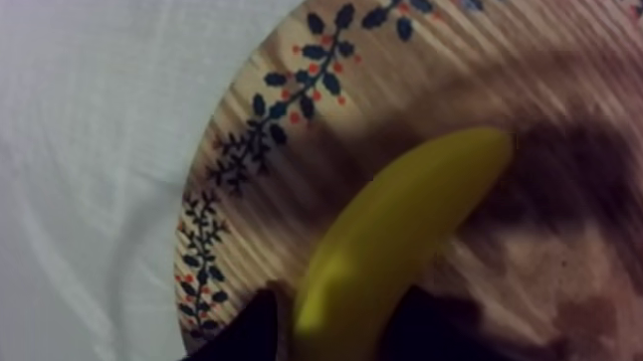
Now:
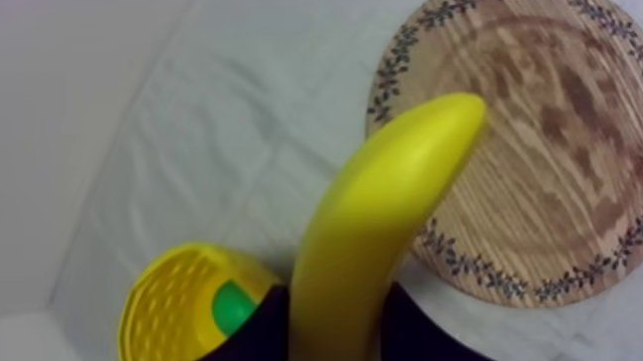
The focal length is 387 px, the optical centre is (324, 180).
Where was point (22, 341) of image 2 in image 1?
out of view
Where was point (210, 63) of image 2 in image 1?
[30, 293]
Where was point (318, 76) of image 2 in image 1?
[138, 327]
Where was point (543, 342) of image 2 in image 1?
out of view
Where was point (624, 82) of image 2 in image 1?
out of view
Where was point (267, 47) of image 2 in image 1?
[65, 276]
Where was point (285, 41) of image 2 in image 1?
[77, 267]
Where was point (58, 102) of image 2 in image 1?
out of view
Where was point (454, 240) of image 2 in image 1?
out of view
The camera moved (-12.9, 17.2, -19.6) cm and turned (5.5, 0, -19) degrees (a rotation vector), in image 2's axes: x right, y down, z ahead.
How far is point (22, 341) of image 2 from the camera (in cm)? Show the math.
In image 1: out of view, so can't triangulate
Depth ≈ 41.0 cm
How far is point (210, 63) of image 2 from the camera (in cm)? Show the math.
In image 1: (30, 293)
Lens distortion: too large to triangulate
Depth ≈ 43.1 cm
